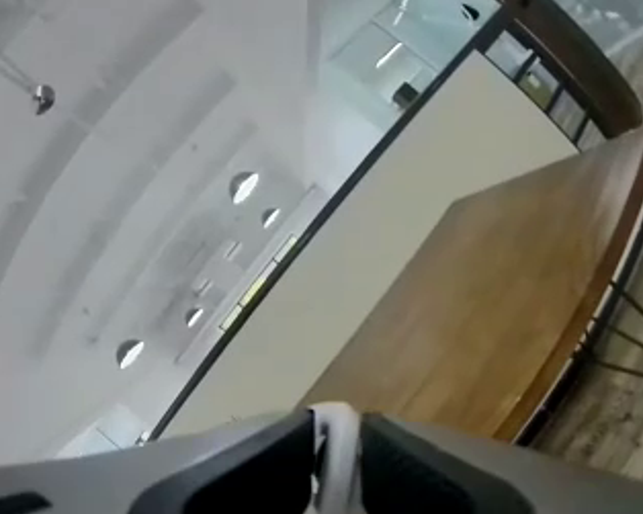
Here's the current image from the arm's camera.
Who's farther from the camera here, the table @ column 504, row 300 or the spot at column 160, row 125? The spot at column 160, row 125.
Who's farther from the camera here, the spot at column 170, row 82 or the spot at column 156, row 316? The spot at column 156, row 316.
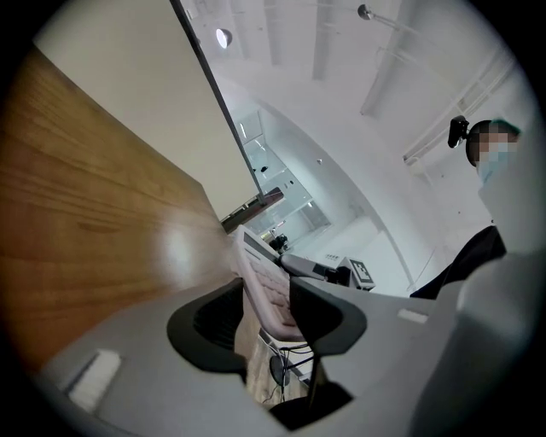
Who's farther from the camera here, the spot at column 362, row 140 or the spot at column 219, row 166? The spot at column 362, row 140.
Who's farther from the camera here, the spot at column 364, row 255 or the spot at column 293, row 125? The spot at column 293, row 125.
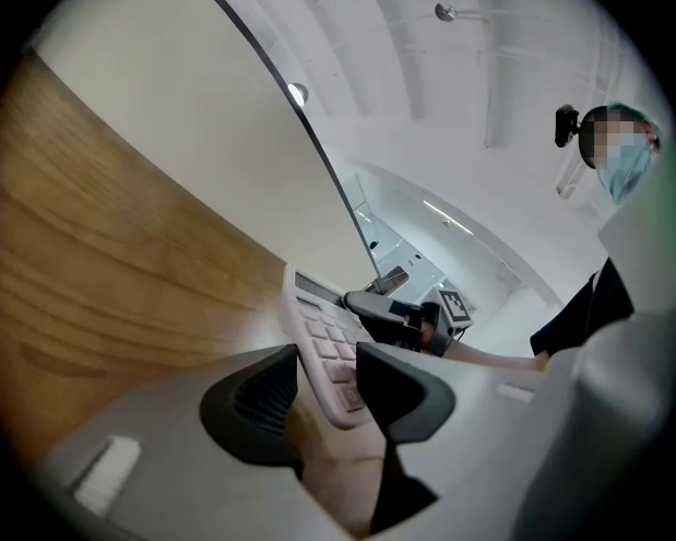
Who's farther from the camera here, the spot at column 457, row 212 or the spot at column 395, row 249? The spot at column 395, row 249.
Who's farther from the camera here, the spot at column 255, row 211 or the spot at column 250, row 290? The spot at column 255, row 211.
